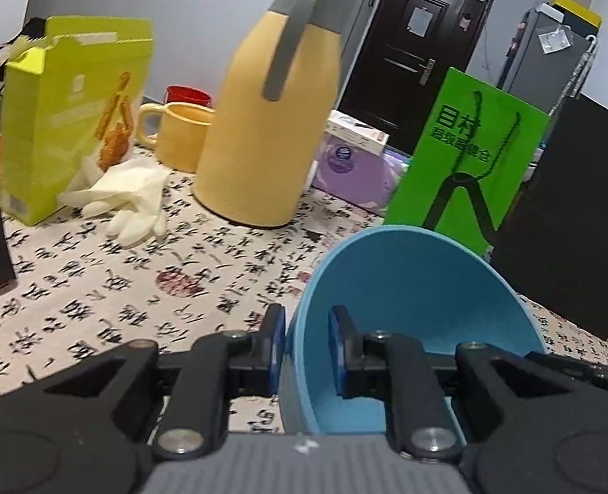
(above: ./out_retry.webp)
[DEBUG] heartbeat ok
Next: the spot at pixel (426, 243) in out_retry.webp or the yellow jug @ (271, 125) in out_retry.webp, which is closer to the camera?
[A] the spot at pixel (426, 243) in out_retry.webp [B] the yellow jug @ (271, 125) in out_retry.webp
A
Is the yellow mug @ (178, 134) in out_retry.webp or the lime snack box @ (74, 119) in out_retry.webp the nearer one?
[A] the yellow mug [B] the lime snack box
B
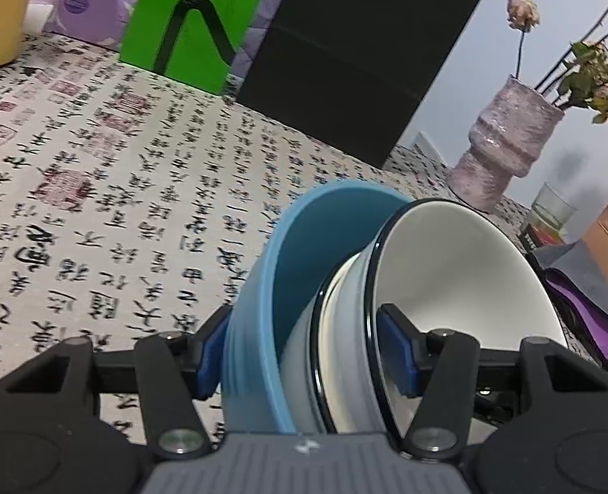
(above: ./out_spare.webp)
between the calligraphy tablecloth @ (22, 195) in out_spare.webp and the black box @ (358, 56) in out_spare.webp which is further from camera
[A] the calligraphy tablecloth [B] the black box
B
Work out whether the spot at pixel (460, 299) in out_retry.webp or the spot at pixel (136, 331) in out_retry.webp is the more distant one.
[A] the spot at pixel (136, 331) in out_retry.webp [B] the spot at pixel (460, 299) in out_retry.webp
A
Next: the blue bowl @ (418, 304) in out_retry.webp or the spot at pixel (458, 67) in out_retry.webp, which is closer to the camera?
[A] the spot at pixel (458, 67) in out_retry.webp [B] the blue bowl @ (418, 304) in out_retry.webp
B
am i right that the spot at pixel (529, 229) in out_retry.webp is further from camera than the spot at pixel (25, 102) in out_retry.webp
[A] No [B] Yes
B
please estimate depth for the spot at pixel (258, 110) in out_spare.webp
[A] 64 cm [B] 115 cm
A
